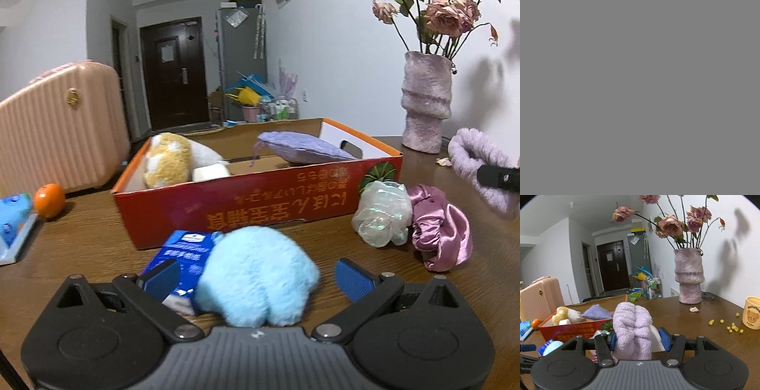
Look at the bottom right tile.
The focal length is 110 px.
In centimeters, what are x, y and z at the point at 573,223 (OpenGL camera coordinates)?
(-190.6, 225.0, -211.2)

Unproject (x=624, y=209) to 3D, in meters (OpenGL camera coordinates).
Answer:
(-0.049, 0.293, -0.252)

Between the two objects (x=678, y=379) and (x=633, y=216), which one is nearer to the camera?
(x=678, y=379)

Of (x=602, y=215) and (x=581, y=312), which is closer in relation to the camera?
(x=581, y=312)

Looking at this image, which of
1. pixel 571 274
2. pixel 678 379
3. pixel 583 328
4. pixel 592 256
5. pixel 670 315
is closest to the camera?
pixel 678 379

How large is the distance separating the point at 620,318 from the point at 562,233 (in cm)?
329.7

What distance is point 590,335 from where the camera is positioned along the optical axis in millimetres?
283

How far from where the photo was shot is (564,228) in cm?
191.3

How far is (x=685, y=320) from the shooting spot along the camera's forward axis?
0.34 m

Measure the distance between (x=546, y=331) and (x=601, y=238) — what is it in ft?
16.07

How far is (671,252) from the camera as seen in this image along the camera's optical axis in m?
1.17

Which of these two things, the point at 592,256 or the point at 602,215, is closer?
the point at 602,215

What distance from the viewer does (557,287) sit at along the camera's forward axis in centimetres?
50.5

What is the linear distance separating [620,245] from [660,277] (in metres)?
3.22

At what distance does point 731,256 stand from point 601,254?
4.84 m

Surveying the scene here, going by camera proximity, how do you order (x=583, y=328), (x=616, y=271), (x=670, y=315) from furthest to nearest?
(x=616, y=271) > (x=670, y=315) > (x=583, y=328)

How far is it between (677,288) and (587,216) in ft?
10.51

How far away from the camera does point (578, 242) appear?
2.62 meters

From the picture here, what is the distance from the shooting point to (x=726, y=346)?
0.623 feet

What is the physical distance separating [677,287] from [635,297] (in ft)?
4.93

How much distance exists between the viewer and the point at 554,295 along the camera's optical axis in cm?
47.0

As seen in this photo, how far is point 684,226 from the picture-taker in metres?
0.31

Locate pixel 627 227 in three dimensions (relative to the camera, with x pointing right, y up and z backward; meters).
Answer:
(-0.523, 3.058, -3.738)
